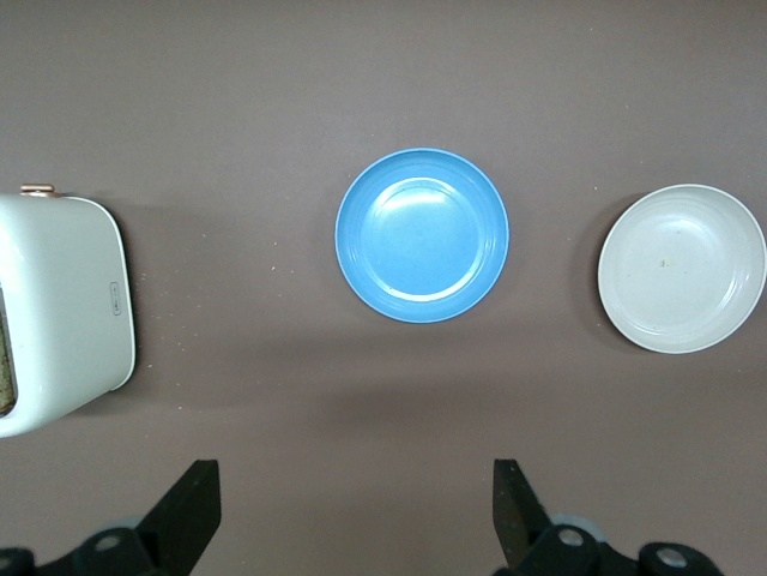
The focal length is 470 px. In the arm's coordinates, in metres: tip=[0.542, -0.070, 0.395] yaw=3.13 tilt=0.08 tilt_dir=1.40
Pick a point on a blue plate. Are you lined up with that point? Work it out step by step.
Blue plate: pixel (422, 225)
Spot straight below the gripper: (382, 291)
Error right in the picture: about 0.048 m
Error up in the picture: about 0.077 m
Picture right, in the arm's axes = (cos(yaw), sin(yaw)) = (cos(3.13), sin(3.13)) = (-1.000, 0.012)
Picture up, in the arm's axes = (-sin(yaw), cos(yaw)) = (-0.012, -1.000)
Move = error right * picture right + error up * picture up = 0.048 * (-1.000, 0.012) + 0.077 * (-0.012, -1.000) = (-0.049, -0.076) m
Target = tip + move = (0.542, -0.070) + (-0.049, -0.076) = (0.493, -0.146) m
Distance to move = sqrt((-0.049)^2 + (-0.076)^2) = 0.090 m
Lined up (within 0.02 m)? 0.090 >= 0.02, so no
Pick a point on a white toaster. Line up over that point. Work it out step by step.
White toaster: pixel (67, 351)
Spot straight below the gripper: (382, 291)
Error right in the picture: about -0.299 m
Error up in the picture: about -0.031 m
Picture right, in the arm's axes = (cos(yaw), sin(yaw)) = (cos(3.13), sin(3.13)) = (-1.000, 0.012)
Picture up, in the arm's axes = (-sin(yaw), cos(yaw)) = (-0.012, -1.000)
Move = error right * picture right + error up * picture up = -0.299 * (-1.000, 0.012) + (-0.031) * (-0.012, -1.000) = (0.299, 0.027) m
Target = tip + move = (0.542, -0.070) + (0.299, 0.027) = (0.841, -0.043) m
Distance to move = sqrt(0.299^2 + 0.027^2) = 0.300 m
Lined up already (within 0.02 m)? 0.300 >= 0.02, so no
